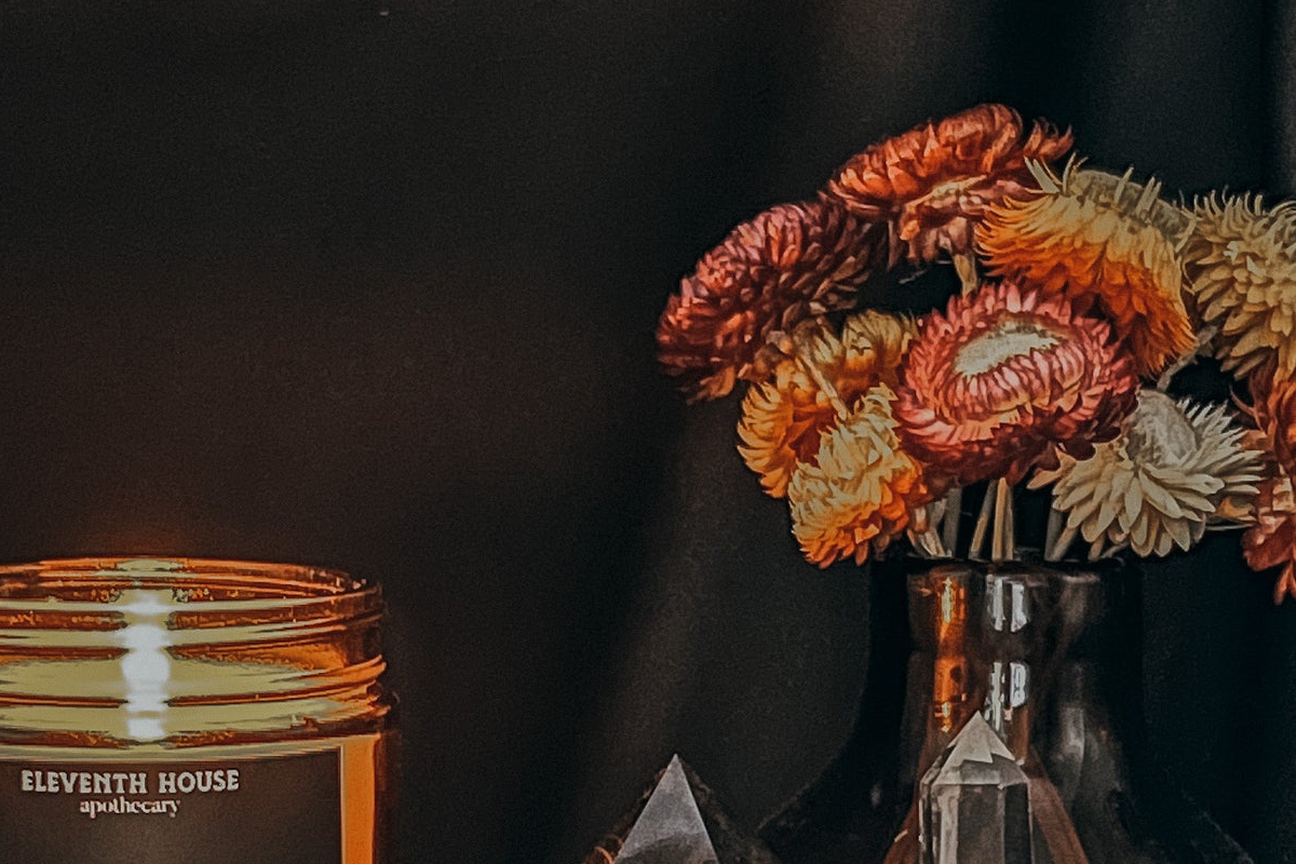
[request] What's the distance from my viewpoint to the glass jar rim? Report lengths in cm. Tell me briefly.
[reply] Somewhere near 57.3 cm.
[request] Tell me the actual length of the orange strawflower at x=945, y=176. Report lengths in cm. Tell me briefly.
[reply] Somewhere around 3.7 cm.
